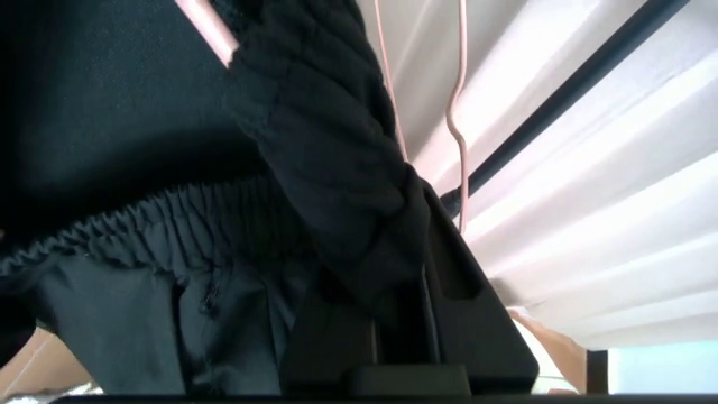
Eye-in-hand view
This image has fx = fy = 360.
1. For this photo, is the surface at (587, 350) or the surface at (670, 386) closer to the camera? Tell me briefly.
Closer: the surface at (670, 386)
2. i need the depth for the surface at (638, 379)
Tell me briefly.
About 120.4 centimetres from the camera.
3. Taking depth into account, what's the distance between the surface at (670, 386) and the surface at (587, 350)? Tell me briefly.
About 30.0 centimetres, straight-line.
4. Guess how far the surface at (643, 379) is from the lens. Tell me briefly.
It's about 119.1 centimetres away.
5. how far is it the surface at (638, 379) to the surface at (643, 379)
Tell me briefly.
approx 1.5 centimetres
